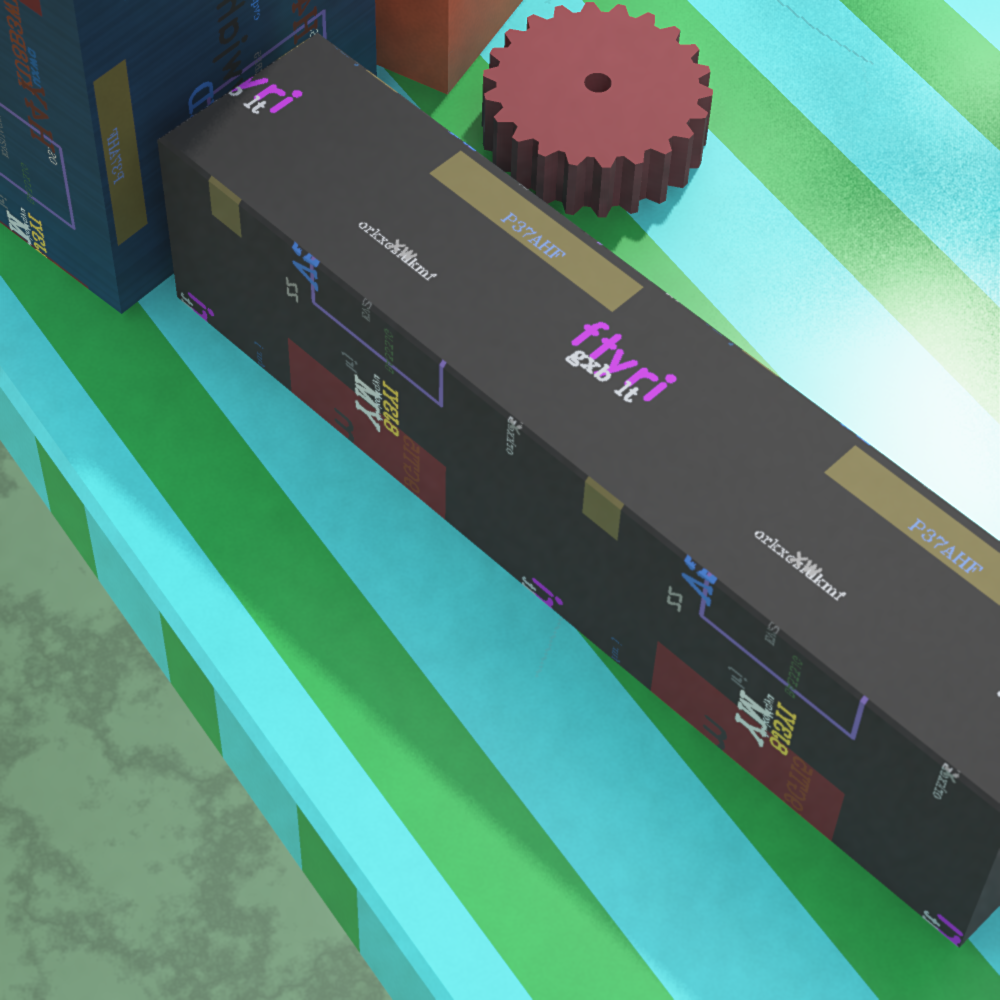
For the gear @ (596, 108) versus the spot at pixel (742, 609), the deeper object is the gear @ (596, 108).
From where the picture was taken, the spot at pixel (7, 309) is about four hundred ninety-eight millimetres away.
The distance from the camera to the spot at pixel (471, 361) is four hundred thirty-four millimetres.
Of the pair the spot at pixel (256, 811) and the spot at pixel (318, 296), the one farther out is the spot at pixel (256, 811).
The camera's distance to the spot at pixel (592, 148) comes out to five hundred seven millimetres.
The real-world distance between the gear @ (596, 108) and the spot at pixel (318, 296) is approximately ninety-two millimetres.
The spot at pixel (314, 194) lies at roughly four hundred fifty-five millimetres from the camera.
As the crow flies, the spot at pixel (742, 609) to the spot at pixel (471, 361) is sixty-seven millimetres.
